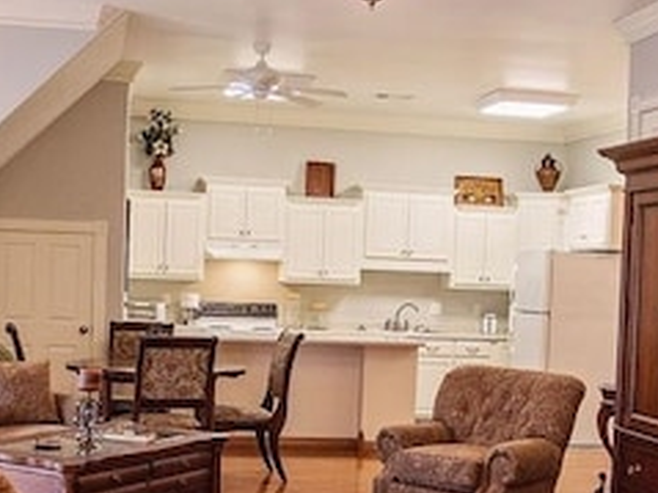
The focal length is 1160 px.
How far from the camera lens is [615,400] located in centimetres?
604

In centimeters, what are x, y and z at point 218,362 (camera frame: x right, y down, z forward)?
(-86, 90, 896)

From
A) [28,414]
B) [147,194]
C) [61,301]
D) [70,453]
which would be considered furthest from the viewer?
[147,194]

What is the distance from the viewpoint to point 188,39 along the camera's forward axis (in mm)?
7668

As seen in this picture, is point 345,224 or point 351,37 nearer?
point 351,37

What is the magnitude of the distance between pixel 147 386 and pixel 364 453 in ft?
9.02

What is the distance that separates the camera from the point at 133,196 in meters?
10.2

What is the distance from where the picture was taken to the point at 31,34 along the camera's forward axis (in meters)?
6.85

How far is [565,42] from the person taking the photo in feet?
24.4

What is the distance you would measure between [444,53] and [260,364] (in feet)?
9.08

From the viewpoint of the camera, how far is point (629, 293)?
5526mm

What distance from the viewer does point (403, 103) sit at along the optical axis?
33.2 ft

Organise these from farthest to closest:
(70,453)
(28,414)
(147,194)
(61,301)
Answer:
(147,194) → (61,301) → (28,414) → (70,453)

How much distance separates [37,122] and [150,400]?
2.21 m

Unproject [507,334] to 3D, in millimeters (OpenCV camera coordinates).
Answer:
(1678, 836, 10912)

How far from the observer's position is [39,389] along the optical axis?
259 inches

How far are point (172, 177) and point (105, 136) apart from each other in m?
2.23

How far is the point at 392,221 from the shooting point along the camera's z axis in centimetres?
1074

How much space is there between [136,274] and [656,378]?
5.89 m

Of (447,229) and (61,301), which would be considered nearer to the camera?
(61,301)

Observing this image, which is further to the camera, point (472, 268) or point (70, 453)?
point (472, 268)

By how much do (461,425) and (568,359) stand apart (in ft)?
10.1

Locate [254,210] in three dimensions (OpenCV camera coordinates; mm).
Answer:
(-667, -311, 10382)
